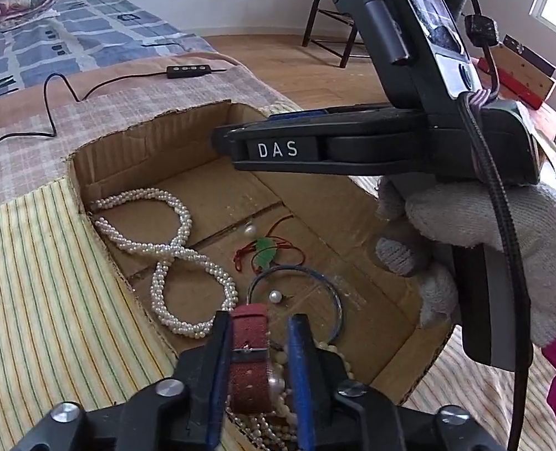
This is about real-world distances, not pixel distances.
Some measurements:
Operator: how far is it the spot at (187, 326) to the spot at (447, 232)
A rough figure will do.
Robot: 16 centimeters.
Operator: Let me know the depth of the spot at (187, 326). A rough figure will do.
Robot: 20 centimeters.
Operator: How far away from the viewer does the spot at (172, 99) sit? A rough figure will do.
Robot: 41 centimeters.
